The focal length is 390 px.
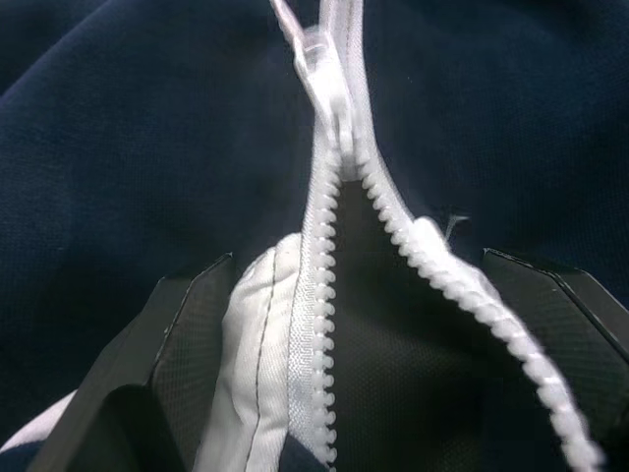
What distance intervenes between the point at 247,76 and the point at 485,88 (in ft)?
0.226

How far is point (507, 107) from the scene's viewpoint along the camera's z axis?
4.30 inches

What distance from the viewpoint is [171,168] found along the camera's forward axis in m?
0.098

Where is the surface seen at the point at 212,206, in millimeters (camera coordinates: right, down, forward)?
(-26, -8, 101)

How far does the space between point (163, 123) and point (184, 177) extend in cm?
1.6

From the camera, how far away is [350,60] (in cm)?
10.5

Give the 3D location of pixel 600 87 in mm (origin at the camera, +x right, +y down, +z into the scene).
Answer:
(78, -41, 103)

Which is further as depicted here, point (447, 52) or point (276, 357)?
point (447, 52)

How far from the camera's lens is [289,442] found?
0.074 m

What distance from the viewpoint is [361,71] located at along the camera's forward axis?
0.340 ft

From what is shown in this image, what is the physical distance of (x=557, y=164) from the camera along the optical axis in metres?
0.105

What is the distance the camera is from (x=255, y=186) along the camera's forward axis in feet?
0.340

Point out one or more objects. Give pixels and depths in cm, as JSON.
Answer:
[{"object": "slider", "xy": [326, 83], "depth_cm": 9.9}]

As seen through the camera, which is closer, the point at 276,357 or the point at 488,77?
the point at 276,357

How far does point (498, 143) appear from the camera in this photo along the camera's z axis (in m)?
0.108

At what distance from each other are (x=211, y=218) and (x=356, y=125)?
0.044m

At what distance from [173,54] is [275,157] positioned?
38mm
